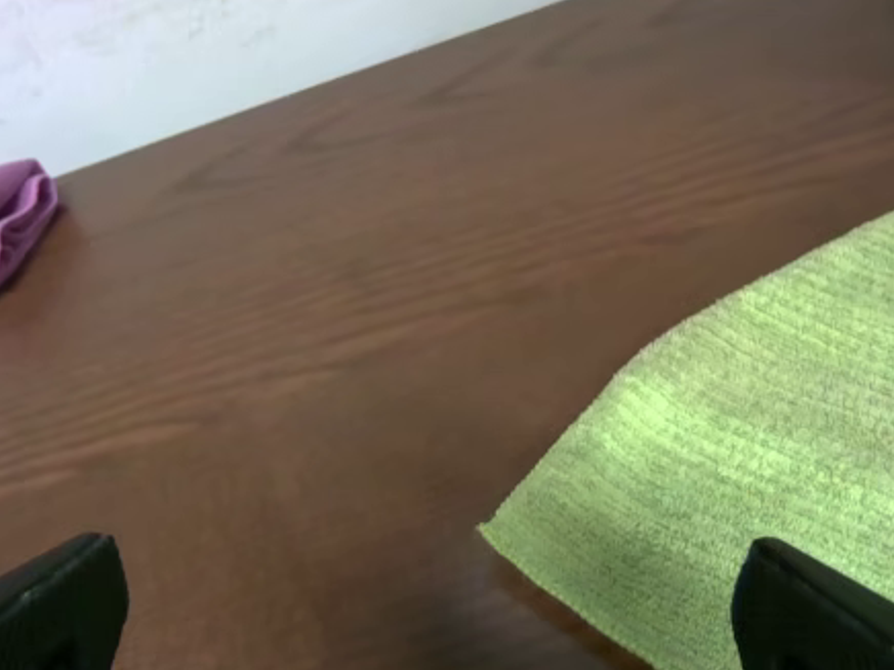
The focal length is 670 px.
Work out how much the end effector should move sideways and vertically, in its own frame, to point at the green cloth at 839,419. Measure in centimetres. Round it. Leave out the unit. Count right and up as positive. (15, -6)
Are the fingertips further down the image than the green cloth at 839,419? yes
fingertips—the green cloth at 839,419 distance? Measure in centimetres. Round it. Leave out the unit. 21
